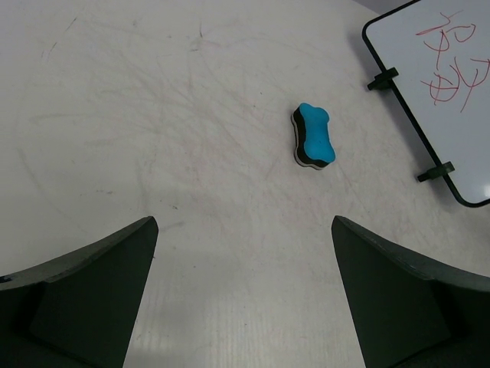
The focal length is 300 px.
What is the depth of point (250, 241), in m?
0.261
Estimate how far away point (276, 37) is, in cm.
38.7
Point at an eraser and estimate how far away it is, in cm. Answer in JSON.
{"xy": [314, 151], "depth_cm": 30.7}
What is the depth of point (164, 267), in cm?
22.3
